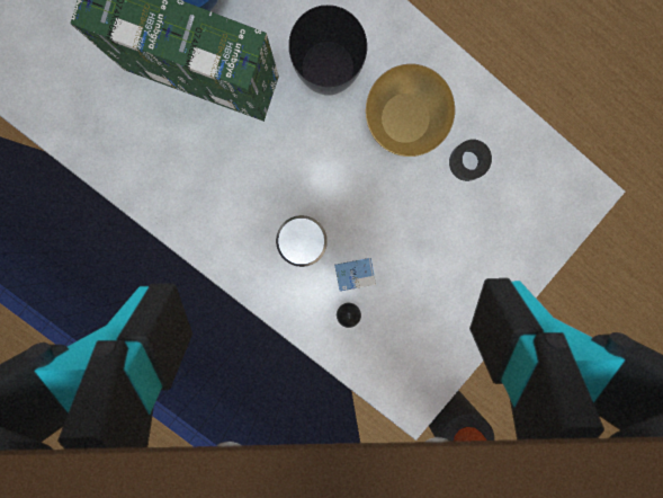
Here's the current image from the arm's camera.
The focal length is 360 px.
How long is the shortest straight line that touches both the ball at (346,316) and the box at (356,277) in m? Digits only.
0.02
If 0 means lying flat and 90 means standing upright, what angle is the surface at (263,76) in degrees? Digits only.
90
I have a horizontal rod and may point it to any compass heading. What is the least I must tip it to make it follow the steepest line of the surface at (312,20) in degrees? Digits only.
81
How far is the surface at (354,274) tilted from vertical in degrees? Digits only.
90
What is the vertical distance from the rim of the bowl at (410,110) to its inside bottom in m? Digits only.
0.03
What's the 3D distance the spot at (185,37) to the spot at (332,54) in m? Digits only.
0.22
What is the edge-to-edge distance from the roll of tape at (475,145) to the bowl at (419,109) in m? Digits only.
0.03
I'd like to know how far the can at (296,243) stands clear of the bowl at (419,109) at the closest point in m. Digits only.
0.15
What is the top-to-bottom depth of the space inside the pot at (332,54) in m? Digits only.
0.06
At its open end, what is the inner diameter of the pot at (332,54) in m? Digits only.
0.11
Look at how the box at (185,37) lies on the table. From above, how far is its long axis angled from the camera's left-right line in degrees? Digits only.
19
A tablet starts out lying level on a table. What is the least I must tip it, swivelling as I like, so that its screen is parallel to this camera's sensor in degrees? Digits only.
1
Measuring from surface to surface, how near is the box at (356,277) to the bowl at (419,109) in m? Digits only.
0.16
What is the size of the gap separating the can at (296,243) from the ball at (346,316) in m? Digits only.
0.08
